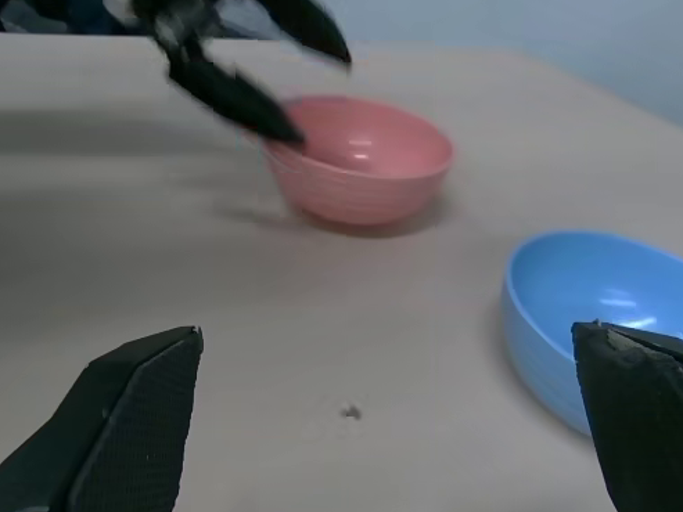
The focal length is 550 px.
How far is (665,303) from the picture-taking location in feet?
0.956

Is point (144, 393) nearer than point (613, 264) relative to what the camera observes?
Yes

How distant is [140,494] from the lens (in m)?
0.071

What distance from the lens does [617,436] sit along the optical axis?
84 millimetres

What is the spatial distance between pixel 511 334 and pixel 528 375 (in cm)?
2.0

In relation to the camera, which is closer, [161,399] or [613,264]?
[161,399]

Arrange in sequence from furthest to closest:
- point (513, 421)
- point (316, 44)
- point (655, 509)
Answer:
point (316, 44)
point (513, 421)
point (655, 509)

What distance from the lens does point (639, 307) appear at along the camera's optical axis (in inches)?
11.57

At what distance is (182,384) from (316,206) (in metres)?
0.245

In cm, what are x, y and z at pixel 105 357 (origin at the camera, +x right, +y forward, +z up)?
(-3.5, 8.0, -1.5)

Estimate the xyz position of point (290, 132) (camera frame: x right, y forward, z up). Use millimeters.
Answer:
(-29, 309, 69)

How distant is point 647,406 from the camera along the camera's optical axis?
0.248 feet

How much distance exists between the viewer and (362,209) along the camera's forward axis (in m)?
0.327

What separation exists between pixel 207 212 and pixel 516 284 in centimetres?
19.0

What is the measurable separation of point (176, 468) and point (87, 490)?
2.8 centimetres

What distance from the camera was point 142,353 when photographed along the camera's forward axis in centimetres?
8.1

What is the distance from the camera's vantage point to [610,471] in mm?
85

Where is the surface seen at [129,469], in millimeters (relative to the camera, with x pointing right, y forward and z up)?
(-27, 68, -27)

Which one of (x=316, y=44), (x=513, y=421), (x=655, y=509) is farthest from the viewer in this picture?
(x=316, y=44)

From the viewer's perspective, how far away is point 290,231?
1.124 feet

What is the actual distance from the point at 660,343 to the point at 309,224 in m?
0.283

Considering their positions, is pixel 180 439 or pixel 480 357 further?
pixel 480 357
